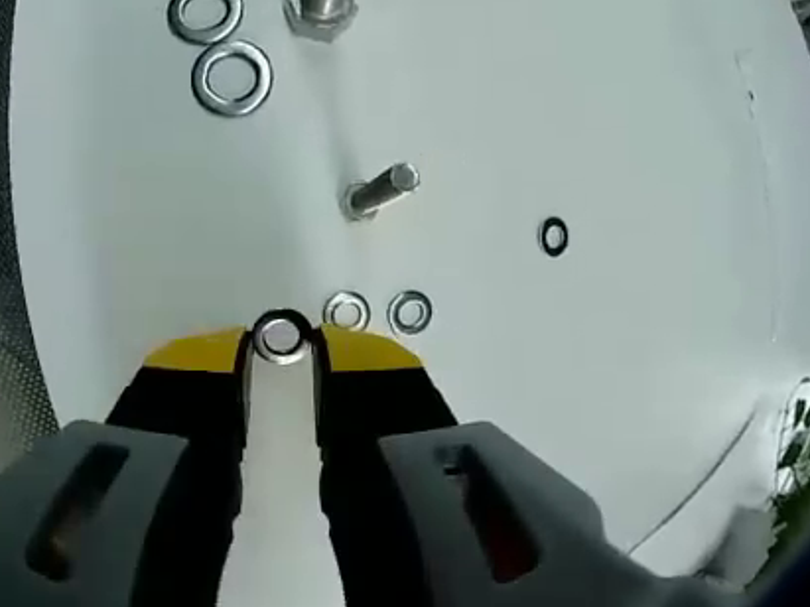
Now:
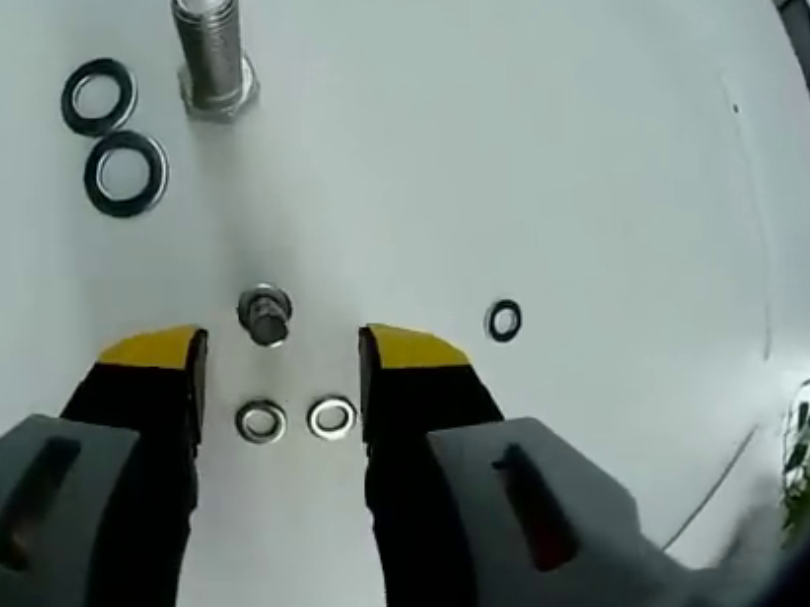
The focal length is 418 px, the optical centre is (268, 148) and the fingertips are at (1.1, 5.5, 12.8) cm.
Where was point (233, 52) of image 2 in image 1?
out of view
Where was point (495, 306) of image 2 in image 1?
[545, 223]
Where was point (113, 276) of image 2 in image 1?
[215, 180]
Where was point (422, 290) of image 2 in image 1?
[487, 201]
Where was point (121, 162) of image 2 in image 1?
[227, 69]
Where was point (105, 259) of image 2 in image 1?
[208, 160]
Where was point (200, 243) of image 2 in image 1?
[302, 145]
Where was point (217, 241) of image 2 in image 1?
[319, 143]
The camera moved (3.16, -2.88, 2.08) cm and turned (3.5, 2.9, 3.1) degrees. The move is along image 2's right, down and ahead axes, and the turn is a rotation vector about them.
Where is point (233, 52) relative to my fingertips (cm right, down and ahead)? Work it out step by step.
Match in image 1: out of view, so can't triangulate
Depth by eye ≈ 13.3 cm
Right of the camera = (x - centre x) * depth / focal length = (233 - 268) * 13.3 / 418 = -1.1 cm
Down from the camera = (y - centre y) * depth / focal length = (52 - 148) * 13.3 / 418 = -3.1 cm
From the fingertips = (right, down, depth) - fingertips = (-1.1, -3.1, 13.3) - (1.1, 5.5, 12.8) = (-2.2, -8.6, 0.5) cm
Between the fingers? no
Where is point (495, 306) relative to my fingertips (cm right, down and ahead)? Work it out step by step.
Match in image 1: (545, 223)
Lens distortion: too large to triangulate
Depth by eye ≈ 15.2 cm
Right of the camera ≈ 9.8 cm
Down from the camera ≈ 6.8 cm
From the fingertips = (right, down, depth) - fingertips = (9.8, 6.8, 15.2) - (1.1, 5.5, 12.8) = (8.7, 1.3, 2.4) cm
Between the fingers? no
